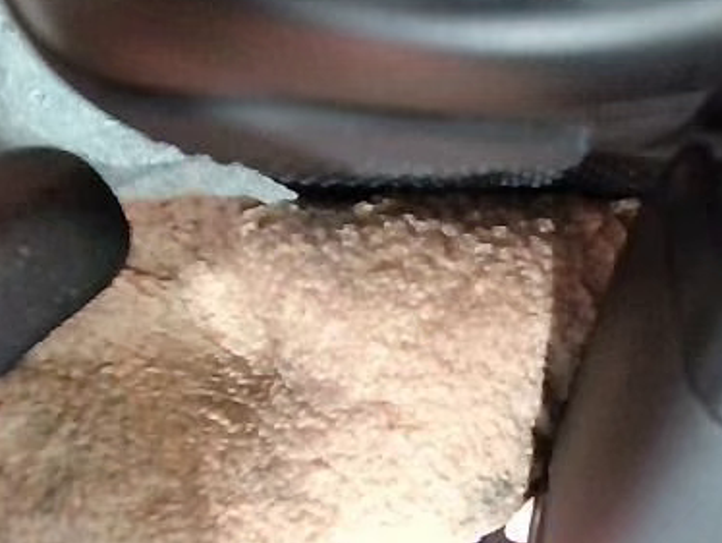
<question>depth from camera for point (x=319, y=501)
In inches, please. Number only.</question>
<answer>3.6</answer>
<question>Is the distance from the camera to point (x=385, y=383) smaller than the distance from the camera to point (x=537, y=140)? Answer yes or no.</question>
<answer>No.</answer>
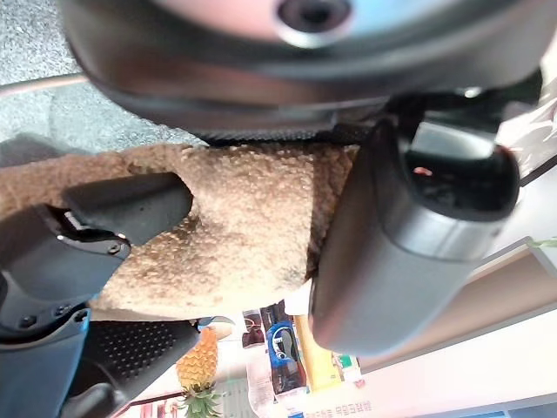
<question>depth from camera for point (x=244, y=168)
In inches, please. Number only.</question>
<answer>3.7</answer>
<question>Is the distance from the camera to point (x=521, y=355) smaller than the distance from the camera to point (x=232, y=283)? Answer yes or no.</question>
<answer>No.</answer>
